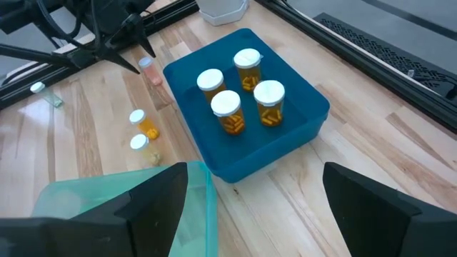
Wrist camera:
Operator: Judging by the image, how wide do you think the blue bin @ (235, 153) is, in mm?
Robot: About 206 mm across.
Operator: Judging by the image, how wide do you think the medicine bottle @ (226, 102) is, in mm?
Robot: About 37 mm across.
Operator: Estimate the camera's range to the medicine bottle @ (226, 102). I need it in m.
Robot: The camera is 0.351 m from the medicine bottle @ (226, 102).
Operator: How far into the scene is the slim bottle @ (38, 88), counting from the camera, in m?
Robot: 0.525 m.
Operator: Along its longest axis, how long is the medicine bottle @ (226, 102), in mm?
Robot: Looks like 76 mm.
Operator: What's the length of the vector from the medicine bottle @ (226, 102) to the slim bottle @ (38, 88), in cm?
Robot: Around 46.9 cm.
